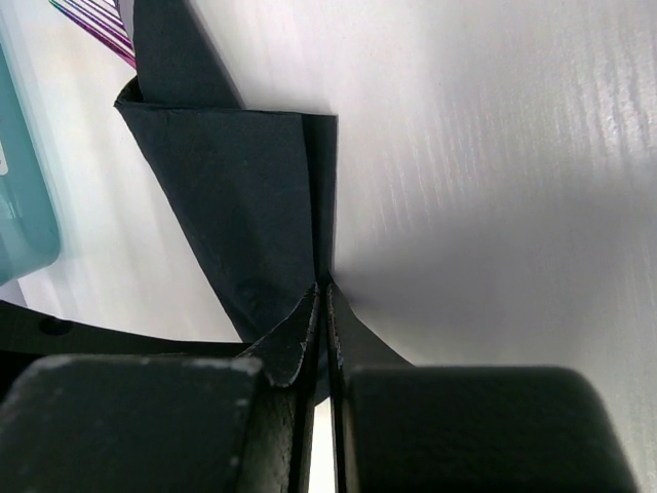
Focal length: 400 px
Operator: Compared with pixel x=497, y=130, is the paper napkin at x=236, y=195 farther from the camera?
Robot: Yes.
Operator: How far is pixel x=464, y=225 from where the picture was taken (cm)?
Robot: The camera is 10.9 cm from pixel x=464, y=225.
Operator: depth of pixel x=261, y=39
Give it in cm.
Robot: I'd estimate 14.0 cm.
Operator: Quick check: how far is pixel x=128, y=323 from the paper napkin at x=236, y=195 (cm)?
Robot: Around 23.0 cm.
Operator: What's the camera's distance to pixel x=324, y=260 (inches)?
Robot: Maybe 5.7 in.
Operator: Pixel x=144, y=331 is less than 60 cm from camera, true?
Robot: Yes.
